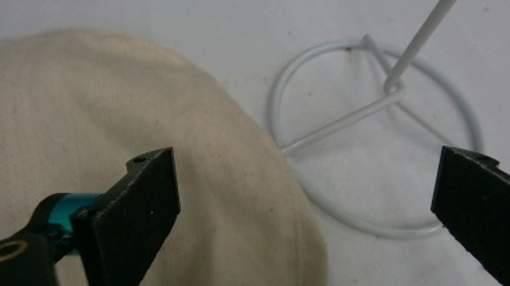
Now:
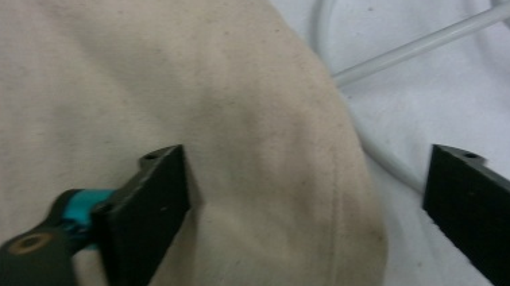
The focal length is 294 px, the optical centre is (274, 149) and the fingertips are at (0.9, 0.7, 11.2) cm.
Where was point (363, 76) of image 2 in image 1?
[306, 144]
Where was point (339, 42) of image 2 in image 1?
[288, 120]
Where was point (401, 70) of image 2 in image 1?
[334, 138]
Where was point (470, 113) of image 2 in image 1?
[385, 166]
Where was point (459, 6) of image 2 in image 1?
[374, 87]
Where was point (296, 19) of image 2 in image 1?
[255, 105]
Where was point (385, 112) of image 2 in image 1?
[324, 170]
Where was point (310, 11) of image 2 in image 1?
[266, 98]
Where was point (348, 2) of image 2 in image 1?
[293, 89]
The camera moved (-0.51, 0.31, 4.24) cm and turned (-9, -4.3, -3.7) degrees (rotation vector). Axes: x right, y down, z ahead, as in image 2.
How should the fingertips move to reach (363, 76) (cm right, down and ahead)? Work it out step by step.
In image 1: (306, 144)
Lens distortion: small
Without the rotation = (306, 144) rotated by (9, 4.3, 3.7) degrees = (331, 100)
Shift in x = 331 - 363 = -32 px
Pixels from centre = 331 - 274 = 57 px
Depth = (focal length * move right - pixels from centre * move ahead) / shift = (294 * (-0.51) - 57 * 4.24) / (-32) = (-149.94 - 241.68) / (-32) = -391.62 / (-32) = 12.2 cm
Right of the camera = (x - centre x) * depth / focal length = (363 - 274) * 12.2 / 294 = 3.7 cm
Down from the camera = (y - centre y) * depth / focal length = (76 - 149) * 12.2 / 294 = -3.0 cm
From the fingertips = (right, down, depth) - fingertips = (3.7, -3.0, 12.2) - (0.9, 0.7, 11.2) = (2.8, -3.7, 1.0) cm
Between the fingers? no
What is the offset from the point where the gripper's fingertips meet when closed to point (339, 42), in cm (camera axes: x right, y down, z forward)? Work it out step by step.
In image 1: (288, 120)
Lens distortion: small
Without the rotation = (288, 120) rotated by (9, 4.3, 3.7) degrees = (314, 74)
Shift in y = 74 - 42 = 32 px
Pixels from centre = 74 - 149 = -75 px
Depth = (focal length * move down - pixels from centre * move ahead) / shift = (294 * 0.31 - (-75) * 4.24) / 32 = (91.14 - (-318)) / 32 = 409.14 / 32 = 12.8 cm
Right of the camera = (x - centre x) * depth / focal length = (339 - 274) * 12.8 / 294 = 2.8 cm
Down from the camera = (y - centre y) * depth / focal length = (42 - 149) * 12.8 / 294 = -4.7 cm
From the fingertips = (right, down, depth) - fingertips = (2.8, -4.7, 12.8) - (0.9, 0.7, 11.2) = (1.9, -5.4, 1.6) cm
Between the fingers? no
